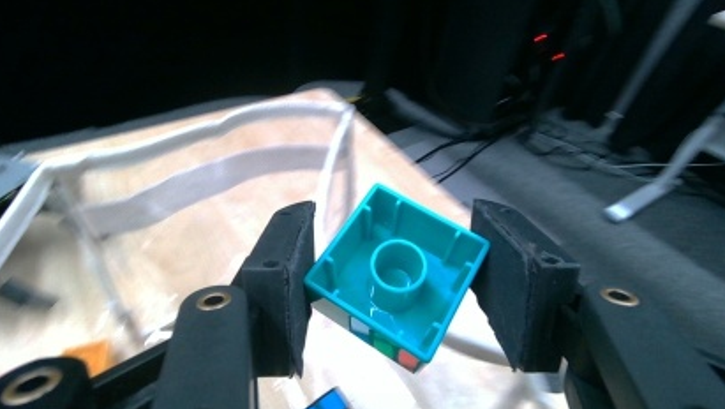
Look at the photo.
<question>If I'm looking through this camera, how far away is the teal block at (396, 272)?
A) 3.7 inches B) 1.9 inches</question>
<answer>A) 3.7 inches</answer>
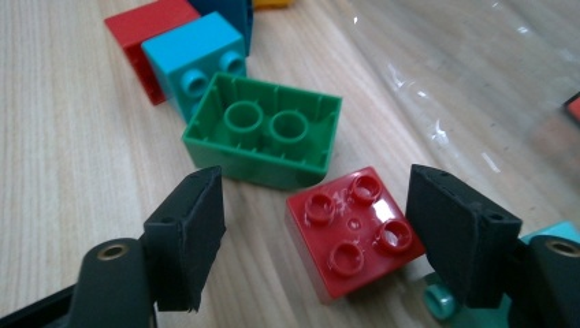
<question>If I'm looking through this camera, how far away is the teal brick at (194, 58)?
A) 16.5 inches B) 8.2 inches C) 4.1 inches</question>
<answer>C) 4.1 inches</answer>
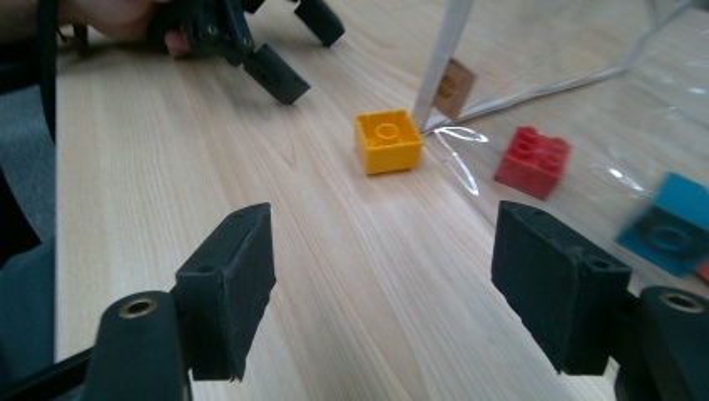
<question>If I'm looking through this camera, how far away is pixel (430, 378)?
A) 2.8 inches B) 5.6 inches C) 11.5 inches D) 1.4 inches</question>
<answer>B) 5.6 inches</answer>
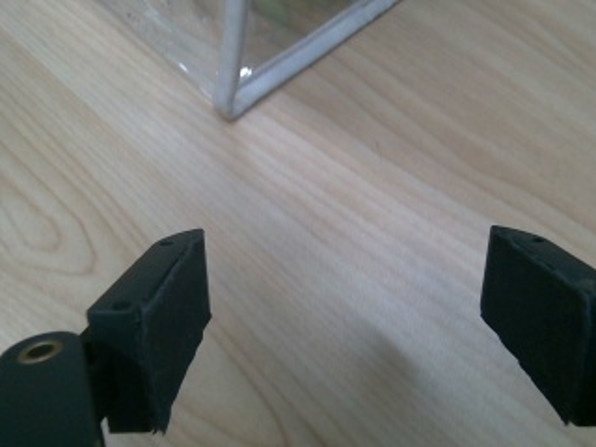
<question>If I'm looking through this camera, how far away is the bag at (235, 99)?
A) 12.5 inches B) 6.1 inches</question>
<answer>B) 6.1 inches</answer>
